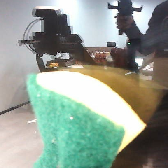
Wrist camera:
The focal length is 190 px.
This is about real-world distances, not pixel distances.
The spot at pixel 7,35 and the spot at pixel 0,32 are 0.4 ft apart.
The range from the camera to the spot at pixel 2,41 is 10.9 ft.
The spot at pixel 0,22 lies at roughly 10.7 ft from the camera.
